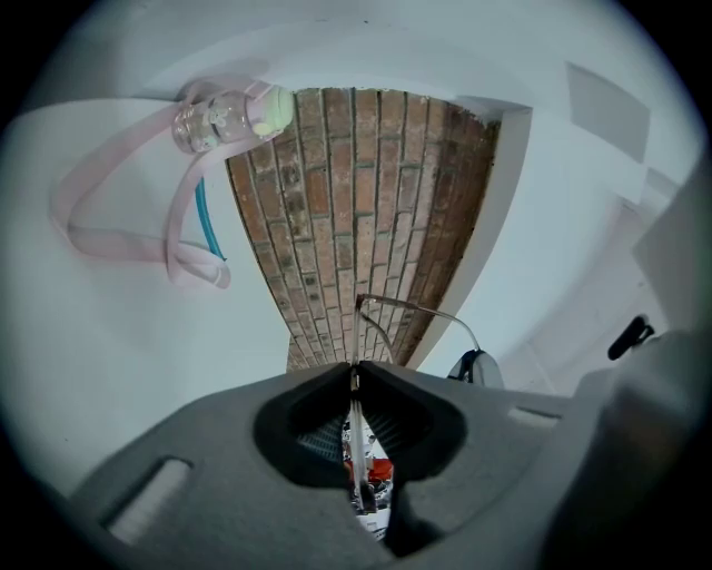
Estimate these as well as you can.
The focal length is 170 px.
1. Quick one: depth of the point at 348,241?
19.5 inches
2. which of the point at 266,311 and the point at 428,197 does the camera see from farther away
the point at 266,311
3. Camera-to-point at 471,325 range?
26.2 inches
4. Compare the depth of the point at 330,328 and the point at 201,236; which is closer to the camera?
the point at 201,236
